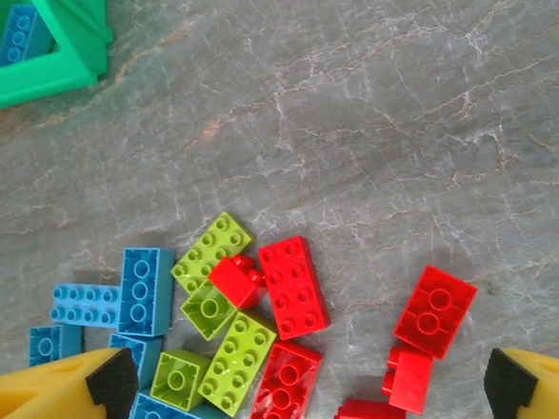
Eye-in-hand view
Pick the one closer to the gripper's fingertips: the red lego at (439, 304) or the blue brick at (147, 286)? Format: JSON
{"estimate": "red lego"}
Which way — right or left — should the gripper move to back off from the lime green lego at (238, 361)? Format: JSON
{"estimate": "right"}
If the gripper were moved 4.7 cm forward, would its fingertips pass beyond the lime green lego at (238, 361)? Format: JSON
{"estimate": false}
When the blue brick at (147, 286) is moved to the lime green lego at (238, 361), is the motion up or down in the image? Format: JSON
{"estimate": "down"}
